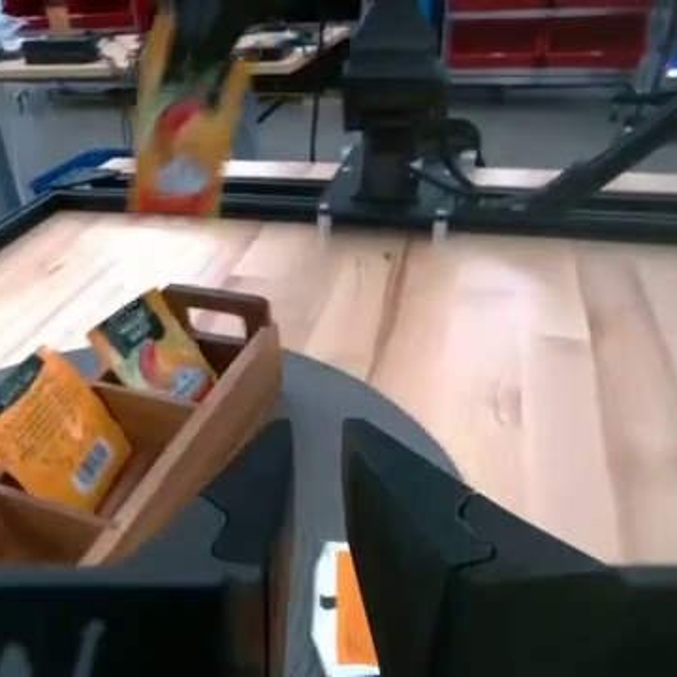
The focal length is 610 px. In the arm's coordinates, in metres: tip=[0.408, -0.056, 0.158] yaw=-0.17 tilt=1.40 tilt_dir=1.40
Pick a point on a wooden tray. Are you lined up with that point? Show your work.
Wooden tray: pixel (2, 527)
Where the gripper would land if lowered straight down: below the image
Error right in the image: about -0.130 m
Error up in the image: about 0.108 m
Image right, in the arm's axes = (cos(yaw), sin(yaw)) = (cos(-0.17), sin(-0.17)) = (0.986, -0.169)
Image up, in the arm's axes = (-sin(yaw), cos(yaw)) = (0.169, 0.986)
Move = error right * image right + error up * image up = -0.130 * (0.986, -0.169) + 0.108 * (0.169, 0.986) = (-0.110, 0.128) m
New position = tip + move = (0.408, -0.056) + (-0.110, 0.128) = (0.298, 0.072) m
Length of the move = sqrt((-0.110)^2 + 0.128^2) = 0.169 m
Lined up (within 0.02 m)? 0.169 >= 0.02, so no
